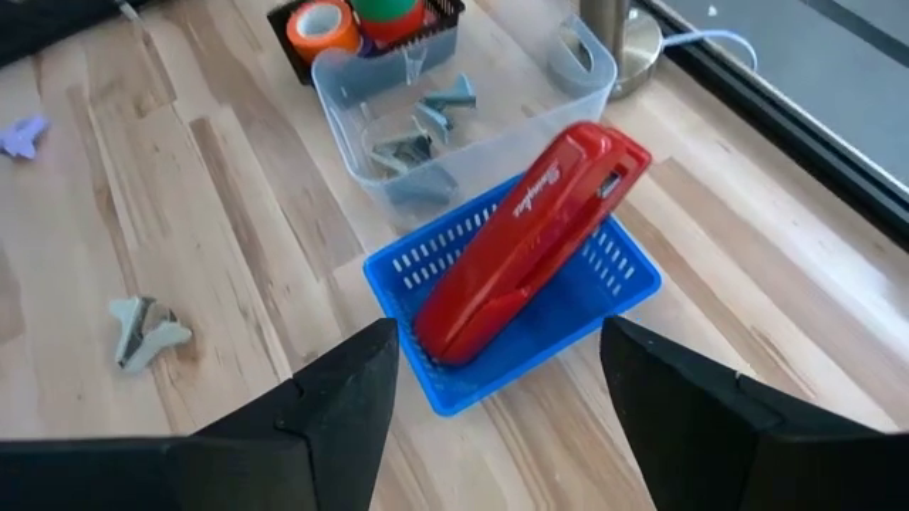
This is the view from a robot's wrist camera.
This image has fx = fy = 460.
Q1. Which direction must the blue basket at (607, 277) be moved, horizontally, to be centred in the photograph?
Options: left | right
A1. left

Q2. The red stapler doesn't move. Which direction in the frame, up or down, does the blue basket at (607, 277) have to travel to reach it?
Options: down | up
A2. up

